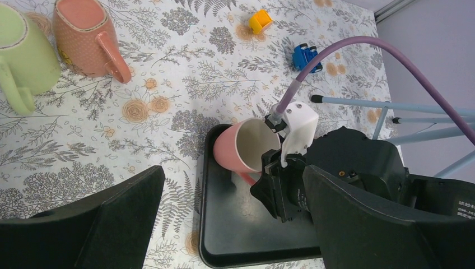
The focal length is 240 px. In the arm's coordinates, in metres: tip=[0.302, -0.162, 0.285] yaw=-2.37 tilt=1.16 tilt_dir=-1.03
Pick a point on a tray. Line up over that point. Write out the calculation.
Tray: pixel (224, 241)
Going straight down, the gripper lands at: (158, 182)
Gap right in the picture ~ 0.118 m
Gap up in the picture ~ -0.097 m
Picture right, in the arm's axes = (cos(yaw), sin(yaw)) = (cos(-2.37), sin(-2.37)) = (-0.717, -0.697)
Picture up, in the arm's axes = (-sin(yaw), cos(yaw)) = (0.697, -0.717)
Move = gap right * picture right + gap up * picture up = 0.118 * (-0.717, -0.697) + (-0.097) * (0.697, -0.717) = (-0.152, -0.013) m
New position = tip + move = (0.302, -0.162) + (-0.152, -0.013) = (0.150, -0.175) m
Length of the move = sqrt((-0.152)**2 + (-0.013)**2) = 0.153 m
Already lined up (within 0.02 m)? 0.153 >= 0.02, so no
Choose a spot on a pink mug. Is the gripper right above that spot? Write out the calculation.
Pink mug: pixel (247, 148)
Going straight down, the gripper lands at: (158, 182)
Gap right in the picture ~ 0.141 m
Gap up in the picture ~ 0.061 m
Picture right, in the arm's axes = (cos(yaw), sin(yaw)) = (cos(-2.37), sin(-2.37)) = (-0.717, -0.697)
Picture up, in the arm's axes = (-sin(yaw), cos(yaw)) = (0.697, -0.717)
Move = gap right * picture right + gap up * picture up = 0.141 * (-0.717, -0.697) + 0.061 * (0.697, -0.717) = (-0.059, -0.142) m
New position = tip + move = (0.302, -0.162) + (-0.059, -0.142) = (0.243, -0.304) m
Length of the move = sqrt((-0.059)**2 + (-0.142)**2) = 0.154 m
Lined up (within 0.02 m)? 0.154 >= 0.02, so no
